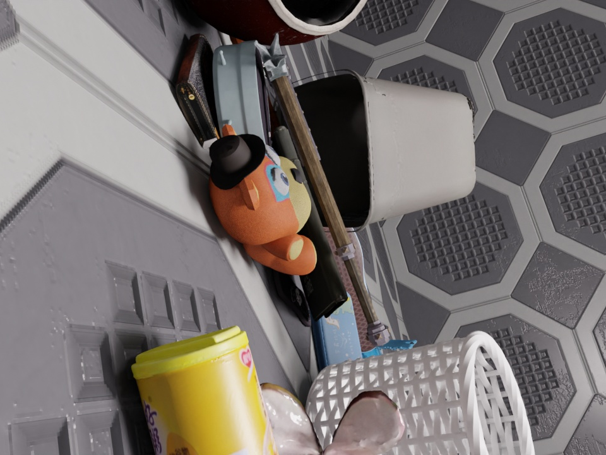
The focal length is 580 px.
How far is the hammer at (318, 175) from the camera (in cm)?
60.5
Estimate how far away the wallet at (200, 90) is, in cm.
59.0
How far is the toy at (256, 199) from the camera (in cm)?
55.5
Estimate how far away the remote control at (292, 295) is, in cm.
72.5
